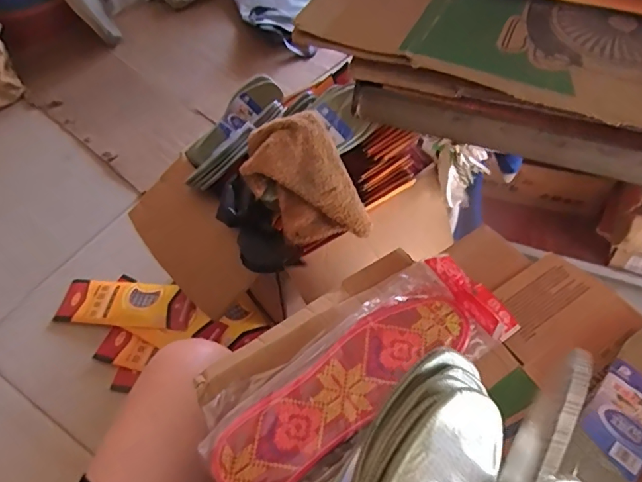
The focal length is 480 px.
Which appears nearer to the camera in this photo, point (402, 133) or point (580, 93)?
point (580, 93)

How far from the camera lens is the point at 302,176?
0.69 m

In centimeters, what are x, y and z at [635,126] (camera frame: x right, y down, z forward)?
(17.3, -6.3, 26.6)

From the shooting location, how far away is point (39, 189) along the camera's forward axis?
1.30m

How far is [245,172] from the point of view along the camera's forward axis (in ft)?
2.30

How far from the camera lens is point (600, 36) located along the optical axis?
305mm

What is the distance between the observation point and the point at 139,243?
46.67 inches

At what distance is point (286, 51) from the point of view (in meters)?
1.58

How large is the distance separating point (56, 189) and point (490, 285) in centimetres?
120.1

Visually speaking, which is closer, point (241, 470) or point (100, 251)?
point (241, 470)

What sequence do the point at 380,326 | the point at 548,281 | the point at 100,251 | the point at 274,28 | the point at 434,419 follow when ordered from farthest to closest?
1. the point at 274,28
2. the point at 100,251
3. the point at 548,281
4. the point at 380,326
5. the point at 434,419

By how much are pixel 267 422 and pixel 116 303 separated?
0.73 meters

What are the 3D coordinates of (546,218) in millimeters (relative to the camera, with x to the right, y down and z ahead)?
(482, -49, 1033)

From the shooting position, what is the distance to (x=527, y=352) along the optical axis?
0.47 meters

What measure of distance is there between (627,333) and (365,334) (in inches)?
10.44

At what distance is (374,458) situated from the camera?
0.27 meters

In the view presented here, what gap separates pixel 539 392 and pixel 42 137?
1391mm

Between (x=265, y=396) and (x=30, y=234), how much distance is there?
1.07 metres

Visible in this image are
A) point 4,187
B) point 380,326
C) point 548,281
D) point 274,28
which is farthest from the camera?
point 274,28

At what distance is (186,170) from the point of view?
0.90m

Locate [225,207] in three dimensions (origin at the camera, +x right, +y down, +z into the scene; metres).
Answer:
(-0.151, -0.053, 0.763)

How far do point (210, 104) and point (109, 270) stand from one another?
540mm

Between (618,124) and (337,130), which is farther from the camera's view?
(337,130)
